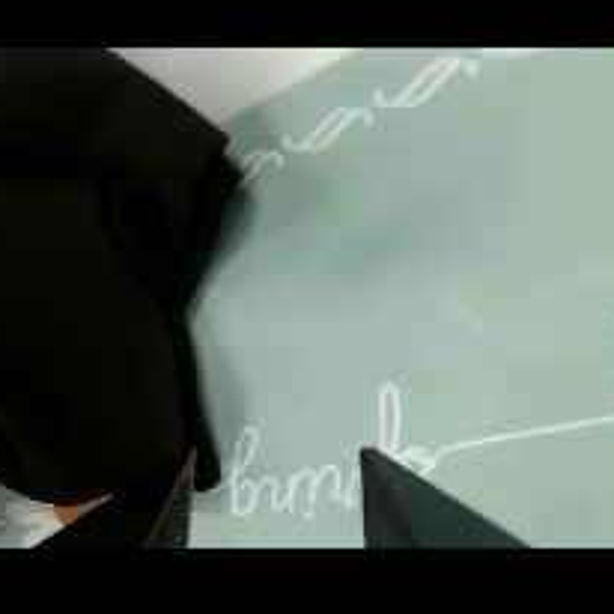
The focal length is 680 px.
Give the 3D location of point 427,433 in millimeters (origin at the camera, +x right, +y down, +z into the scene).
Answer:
(43, 45, 245)

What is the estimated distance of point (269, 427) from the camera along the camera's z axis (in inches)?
10.94

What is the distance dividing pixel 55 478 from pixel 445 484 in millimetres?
190

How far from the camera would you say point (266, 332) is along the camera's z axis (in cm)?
26.8

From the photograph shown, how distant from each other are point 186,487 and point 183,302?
0.12m

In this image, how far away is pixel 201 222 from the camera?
266 mm

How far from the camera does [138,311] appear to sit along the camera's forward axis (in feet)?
0.95

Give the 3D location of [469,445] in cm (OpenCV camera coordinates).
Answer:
(5.6, 4.8, 23.9)

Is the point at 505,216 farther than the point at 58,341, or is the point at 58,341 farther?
the point at 58,341

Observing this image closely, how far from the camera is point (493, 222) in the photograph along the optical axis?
220mm

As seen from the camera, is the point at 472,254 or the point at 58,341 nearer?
the point at 472,254

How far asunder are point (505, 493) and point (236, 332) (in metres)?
0.12

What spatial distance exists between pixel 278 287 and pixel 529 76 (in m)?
0.11

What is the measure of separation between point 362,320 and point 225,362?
0.07 m

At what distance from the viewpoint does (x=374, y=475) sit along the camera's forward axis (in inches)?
6.89

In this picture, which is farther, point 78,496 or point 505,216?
point 78,496

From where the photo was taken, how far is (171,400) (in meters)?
0.29

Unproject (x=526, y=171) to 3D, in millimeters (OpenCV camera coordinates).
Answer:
(66, -41, 214)

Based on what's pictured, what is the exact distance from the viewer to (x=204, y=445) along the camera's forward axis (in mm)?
297

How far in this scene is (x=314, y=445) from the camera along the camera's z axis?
0.883 ft

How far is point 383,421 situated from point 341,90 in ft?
0.39
